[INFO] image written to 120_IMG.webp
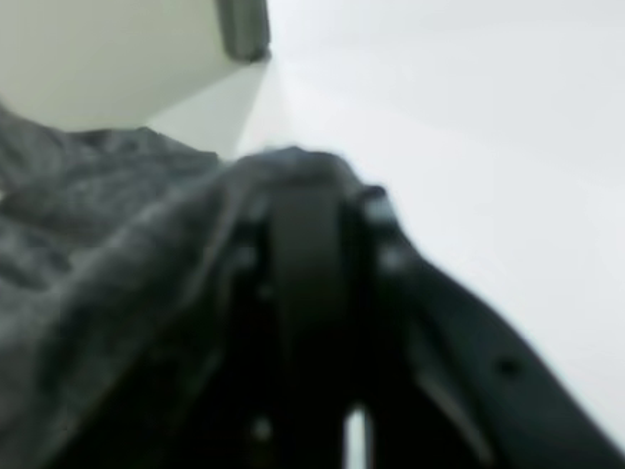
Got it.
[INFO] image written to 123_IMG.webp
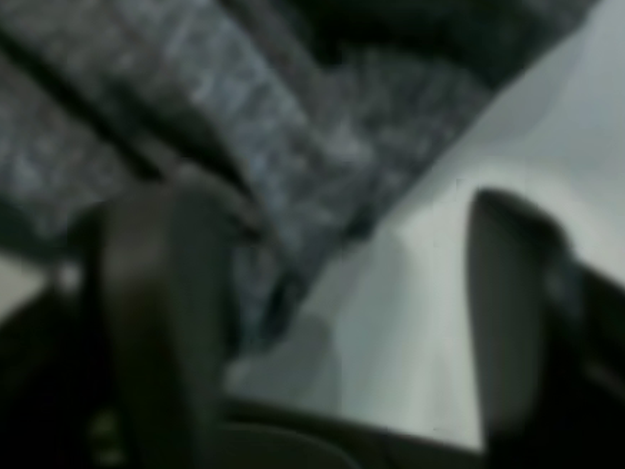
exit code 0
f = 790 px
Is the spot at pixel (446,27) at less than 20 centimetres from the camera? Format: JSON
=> {"result": true}
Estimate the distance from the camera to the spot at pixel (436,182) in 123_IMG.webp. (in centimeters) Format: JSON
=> {"result_cm": 14.4}
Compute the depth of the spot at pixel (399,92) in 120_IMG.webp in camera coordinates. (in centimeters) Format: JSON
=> {"result_cm": 42.6}
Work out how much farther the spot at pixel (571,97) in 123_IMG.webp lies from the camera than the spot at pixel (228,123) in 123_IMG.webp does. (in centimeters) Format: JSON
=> {"result_cm": 3.2}
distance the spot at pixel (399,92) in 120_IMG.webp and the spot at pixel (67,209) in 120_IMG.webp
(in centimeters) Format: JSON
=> {"result_cm": 18.1}
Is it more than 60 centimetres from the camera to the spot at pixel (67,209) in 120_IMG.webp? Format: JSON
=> {"result": false}
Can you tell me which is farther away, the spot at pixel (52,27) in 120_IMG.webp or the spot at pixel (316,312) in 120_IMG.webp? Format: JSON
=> {"result": "spot at pixel (52,27) in 120_IMG.webp"}
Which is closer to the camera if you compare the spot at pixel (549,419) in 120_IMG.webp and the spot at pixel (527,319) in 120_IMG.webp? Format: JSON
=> {"result": "spot at pixel (549,419) in 120_IMG.webp"}
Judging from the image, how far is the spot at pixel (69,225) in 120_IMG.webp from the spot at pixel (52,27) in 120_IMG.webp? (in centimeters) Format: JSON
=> {"result_cm": 16.5}
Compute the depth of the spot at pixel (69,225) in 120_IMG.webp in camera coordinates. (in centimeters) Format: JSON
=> {"result_cm": 36.4}
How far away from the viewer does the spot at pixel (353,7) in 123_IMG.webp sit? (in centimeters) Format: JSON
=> {"result_cm": 12.2}
